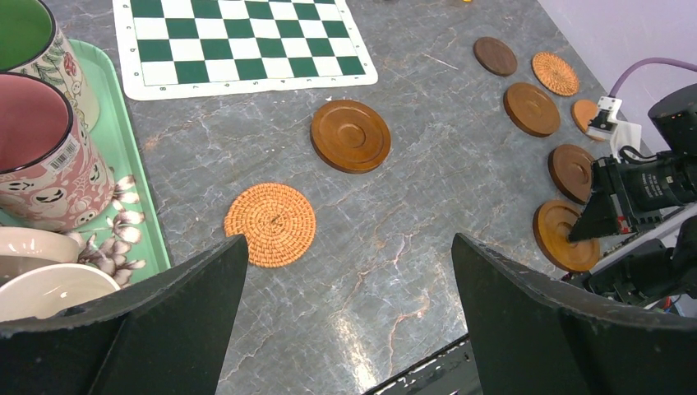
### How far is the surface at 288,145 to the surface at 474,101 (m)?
0.328

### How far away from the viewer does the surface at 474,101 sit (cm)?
58.6

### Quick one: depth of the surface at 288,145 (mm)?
447

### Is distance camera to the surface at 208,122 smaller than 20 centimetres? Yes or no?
No.

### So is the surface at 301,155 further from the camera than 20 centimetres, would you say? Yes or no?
Yes.

